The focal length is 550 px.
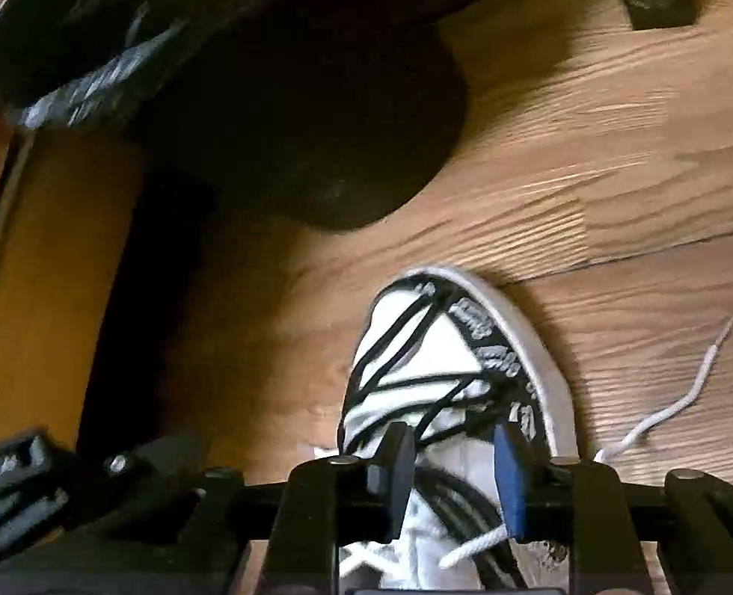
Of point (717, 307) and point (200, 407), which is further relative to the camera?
point (200, 407)

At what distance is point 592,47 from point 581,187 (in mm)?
135

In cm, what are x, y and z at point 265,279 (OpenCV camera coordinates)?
(-9.2, -1.7, 50.2)

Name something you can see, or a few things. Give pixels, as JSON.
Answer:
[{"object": "white lace", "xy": [472, 549]}]

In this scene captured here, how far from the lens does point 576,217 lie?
320 millimetres

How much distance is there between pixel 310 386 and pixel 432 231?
145 mm

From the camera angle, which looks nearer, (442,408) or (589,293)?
(442,408)

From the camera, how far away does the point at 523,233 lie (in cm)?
34.1

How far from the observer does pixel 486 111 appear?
411 mm

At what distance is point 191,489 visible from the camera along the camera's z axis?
0.279 ft

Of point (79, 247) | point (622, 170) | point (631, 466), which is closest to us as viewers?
point (631, 466)

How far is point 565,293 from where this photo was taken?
0.997 ft

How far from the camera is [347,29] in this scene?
30.5cm

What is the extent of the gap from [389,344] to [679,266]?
0.163 m

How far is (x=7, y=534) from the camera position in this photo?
14.4 cm

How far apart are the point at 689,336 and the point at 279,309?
12.81 inches

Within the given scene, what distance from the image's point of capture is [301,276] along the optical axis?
1.538ft

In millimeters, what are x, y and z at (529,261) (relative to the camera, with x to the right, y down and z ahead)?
(99, -22, 329)
